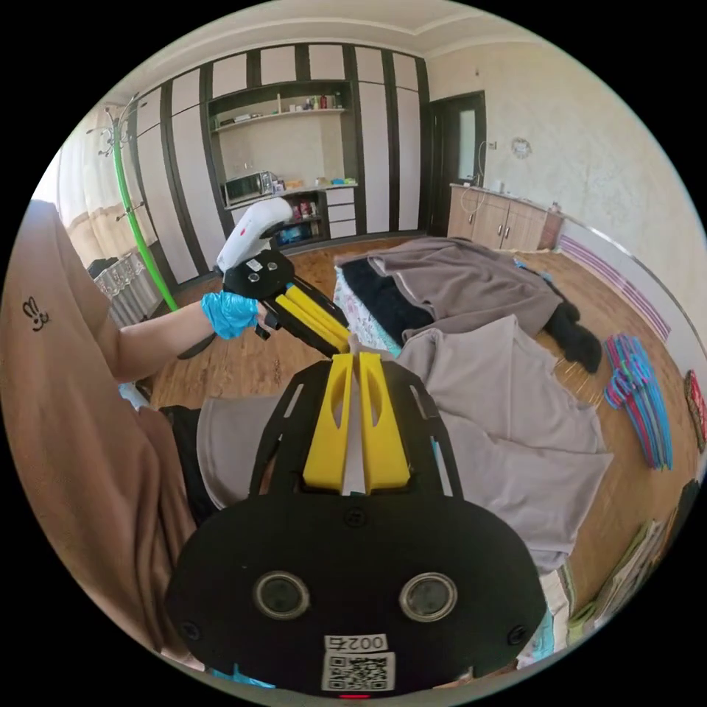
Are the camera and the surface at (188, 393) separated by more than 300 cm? no
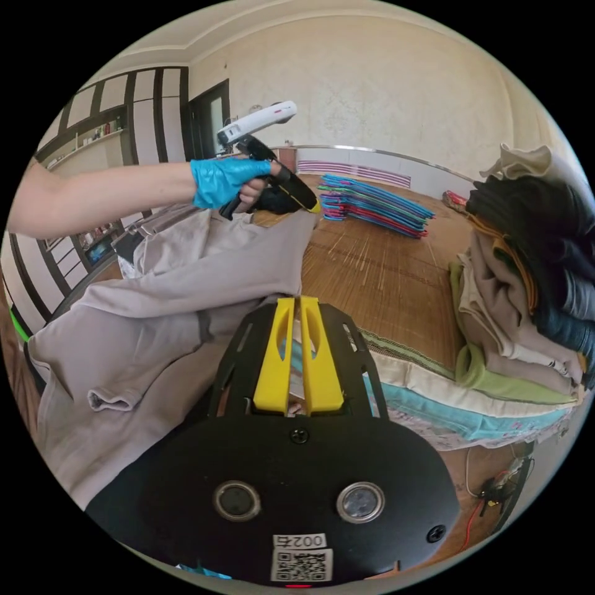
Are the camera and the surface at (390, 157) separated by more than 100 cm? yes
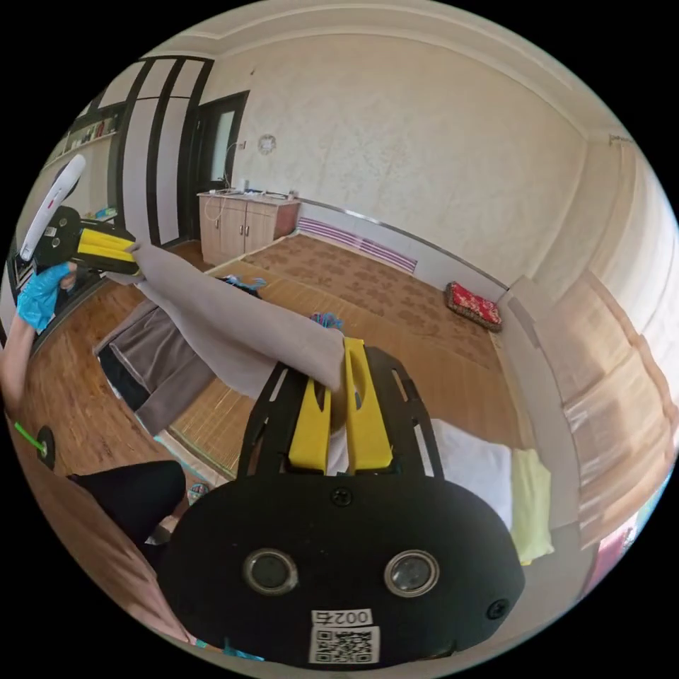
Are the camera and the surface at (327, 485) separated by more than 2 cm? yes
